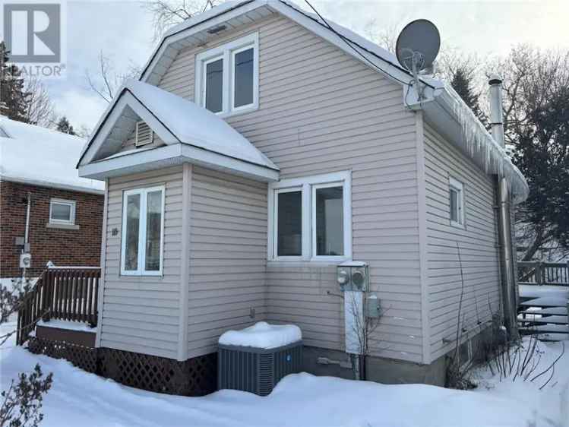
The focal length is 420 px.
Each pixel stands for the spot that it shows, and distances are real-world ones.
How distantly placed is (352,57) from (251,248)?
11.3 ft

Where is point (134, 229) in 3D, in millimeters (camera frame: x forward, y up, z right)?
(6604, -246, -2378)

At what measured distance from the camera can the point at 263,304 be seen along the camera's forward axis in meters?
7.01

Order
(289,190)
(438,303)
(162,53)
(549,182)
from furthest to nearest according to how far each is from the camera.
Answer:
(549,182) → (162,53) → (289,190) → (438,303)

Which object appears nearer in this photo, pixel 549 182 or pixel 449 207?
pixel 449 207

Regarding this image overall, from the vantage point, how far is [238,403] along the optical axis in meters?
5.27

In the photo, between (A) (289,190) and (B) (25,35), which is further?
(B) (25,35)

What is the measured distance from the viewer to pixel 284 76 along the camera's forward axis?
736 cm

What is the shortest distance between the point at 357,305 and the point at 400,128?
102 inches

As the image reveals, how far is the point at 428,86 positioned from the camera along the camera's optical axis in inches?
212

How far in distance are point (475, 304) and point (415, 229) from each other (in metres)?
3.50

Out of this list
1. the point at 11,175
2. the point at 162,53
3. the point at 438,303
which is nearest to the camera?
the point at 438,303

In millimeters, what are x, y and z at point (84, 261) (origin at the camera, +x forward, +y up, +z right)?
(13701, -1581, -6551)

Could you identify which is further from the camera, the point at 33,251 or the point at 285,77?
the point at 33,251

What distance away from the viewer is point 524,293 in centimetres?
1224

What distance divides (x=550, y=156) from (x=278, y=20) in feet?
60.7

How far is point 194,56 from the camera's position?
8650 millimetres

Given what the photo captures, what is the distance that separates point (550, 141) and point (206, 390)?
71.0 ft

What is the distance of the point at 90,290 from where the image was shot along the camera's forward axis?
7.21 m

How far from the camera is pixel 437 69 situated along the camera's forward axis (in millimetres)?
24758

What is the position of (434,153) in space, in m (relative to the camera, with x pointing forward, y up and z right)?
(6.32, 0.91, 2.26)

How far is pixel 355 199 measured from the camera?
20.6ft

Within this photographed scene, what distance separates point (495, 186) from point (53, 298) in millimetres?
10141
